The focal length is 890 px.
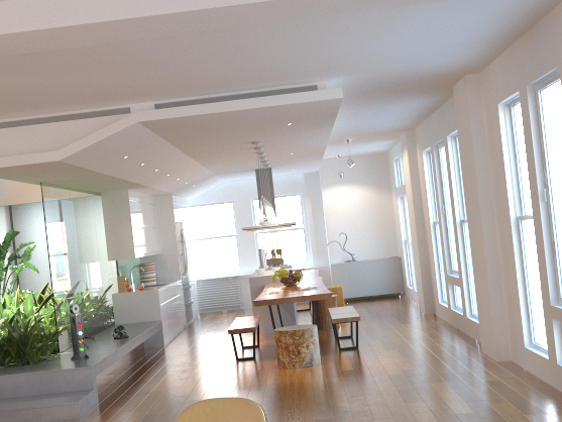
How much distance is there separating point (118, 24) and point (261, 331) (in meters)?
8.50

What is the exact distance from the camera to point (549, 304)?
6.92m

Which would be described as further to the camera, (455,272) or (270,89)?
(455,272)

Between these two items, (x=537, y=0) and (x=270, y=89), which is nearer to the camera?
(x=537, y=0)

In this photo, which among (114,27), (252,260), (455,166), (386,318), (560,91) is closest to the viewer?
(114,27)

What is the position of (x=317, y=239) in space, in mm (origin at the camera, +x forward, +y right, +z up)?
(17602, 708, -566)

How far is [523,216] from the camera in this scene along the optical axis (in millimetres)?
7673

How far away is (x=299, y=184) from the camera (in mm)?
17708

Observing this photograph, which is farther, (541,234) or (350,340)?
(350,340)

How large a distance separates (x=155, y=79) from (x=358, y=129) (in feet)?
19.1

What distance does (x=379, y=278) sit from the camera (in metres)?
16.7

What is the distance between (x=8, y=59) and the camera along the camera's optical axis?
562cm

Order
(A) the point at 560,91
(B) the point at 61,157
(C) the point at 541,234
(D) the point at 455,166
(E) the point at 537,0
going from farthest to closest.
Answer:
1. (D) the point at 455,166
2. (B) the point at 61,157
3. (C) the point at 541,234
4. (A) the point at 560,91
5. (E) the point at 537,0

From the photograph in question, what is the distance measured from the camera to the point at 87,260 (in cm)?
1144

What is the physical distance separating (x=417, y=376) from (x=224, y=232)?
1006 centimetres

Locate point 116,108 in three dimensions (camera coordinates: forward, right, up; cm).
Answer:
(796, -147, 92)

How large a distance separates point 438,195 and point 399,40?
5.35 metres

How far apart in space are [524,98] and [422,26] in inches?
52.6

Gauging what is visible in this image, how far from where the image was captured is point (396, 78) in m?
8.22

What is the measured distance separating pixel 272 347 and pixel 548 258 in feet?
16.3

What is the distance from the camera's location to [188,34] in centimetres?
555

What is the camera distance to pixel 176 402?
8.03 m

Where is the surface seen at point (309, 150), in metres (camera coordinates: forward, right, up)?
(12.69, 0.40, 0.85)
